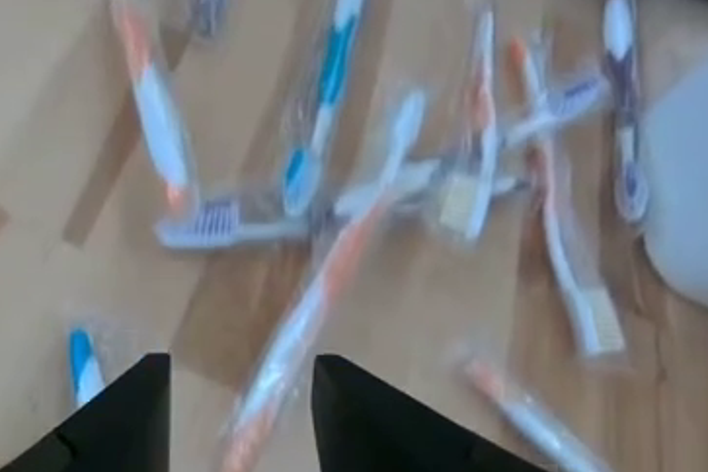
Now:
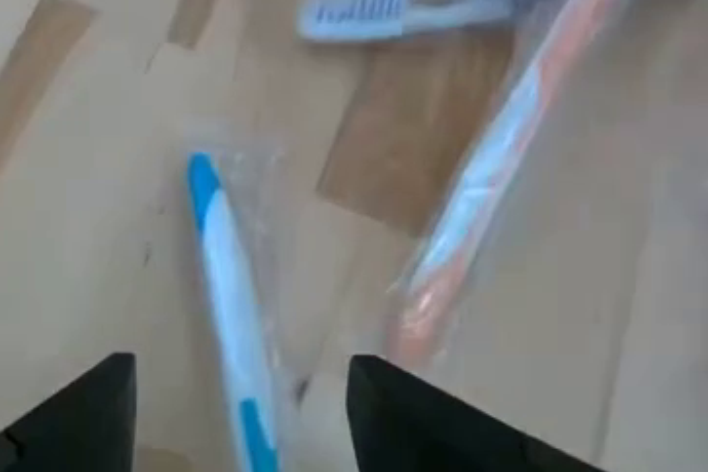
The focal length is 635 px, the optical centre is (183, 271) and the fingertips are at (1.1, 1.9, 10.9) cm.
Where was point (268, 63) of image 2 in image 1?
[136, 261]
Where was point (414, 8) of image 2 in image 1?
[243, 225]
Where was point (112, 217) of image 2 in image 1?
[9, 373]
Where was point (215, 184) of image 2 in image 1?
[89, 350]
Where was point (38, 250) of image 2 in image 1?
out of view
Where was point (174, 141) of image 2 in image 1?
[62, 316]
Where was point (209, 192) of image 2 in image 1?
[84, 356]
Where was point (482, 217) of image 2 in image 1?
[284, 380]
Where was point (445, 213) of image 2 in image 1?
[258, 375]
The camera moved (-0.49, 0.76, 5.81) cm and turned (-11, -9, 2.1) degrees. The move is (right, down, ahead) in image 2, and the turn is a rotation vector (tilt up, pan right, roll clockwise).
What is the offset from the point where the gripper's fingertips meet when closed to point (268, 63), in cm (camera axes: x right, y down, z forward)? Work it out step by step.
Same point in image 1: (136, 261)
Lens distortion: small
With the camera's turn undone = (136, 261) rotated by (11, 9, -2.1) degrees = (234, 137)
Shift in y = 137 - 63 = 74 px
Pixels from centre = 137 - 271 = -134 px
Depth = (focal length · move down - pixels from centre · move ahead) / shift = (635 · 0.76 - (-134) · 5.81) / 74 = (482.6 - (-778.54)) / 74 = 1261.14 / 74 = 17.0 cm
Right of the camera = (x - centre x) · depth / focal length = (268 - 183) · 17.0 / 635 = 2.3 cm
Down from the camera = (y - centre y) · depth / focal length = (63 - 271) · 17.0 / 635 = -5.6 cm
From the fingertips = (right, down, depth) - fingertips = (2.3, -5.6, 17.0) - (1.1, 1.9, 10.9) = (1.2, -7.5, 6.1) cm
Between the fingers? no
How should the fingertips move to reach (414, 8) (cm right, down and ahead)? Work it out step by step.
Same point in image 1: (243, 225)
Lens distortion: small
With the camera's turn undone = (243, 225) rotated by (11, 9, -2.1) degrees = (346, 92)
Shift in y = 92 - 8 = 84 px
Pixels from centre = 92 - 271 = -179 px
Depth = (focal length · move down - pixels from centre · move ahead) / shift = (635 · 0.76 - (-179) · 5.81) / 84 = (482.6 - (-1039.99)) / 84 = 1522.59 / 84 = 18.1 cm
Right of the camera = (x - centre x) · depth / focal length = (414 - 183) · 18.1 / 635 = 6.6 cm
Down from the camera = (y - centre y) · depth / focal length = (8 - 271) · 18.1 / 635 = -7.5 cm
From the fingertips = (right, down, depth) - fingertips = (6.6, -7.5, 18.1) - (1.1, 1.9, 10.9) = (5.5, -9.4, 7.2) cm
Between the fingers? no
